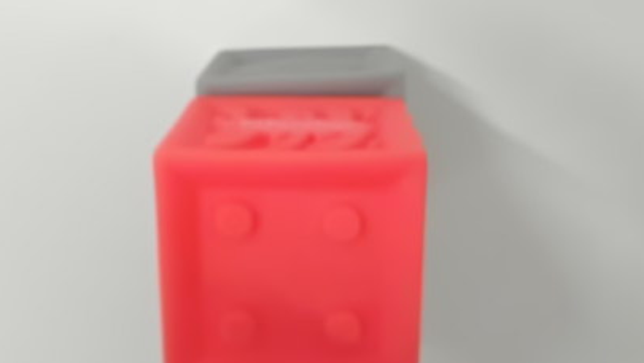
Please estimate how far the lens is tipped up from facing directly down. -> roughly 16 degrees
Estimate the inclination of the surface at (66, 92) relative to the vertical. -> roughly 90 degrees
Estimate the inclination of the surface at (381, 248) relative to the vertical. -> roughly 86 degrees
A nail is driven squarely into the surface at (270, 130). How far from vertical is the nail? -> roughly 86 degrees
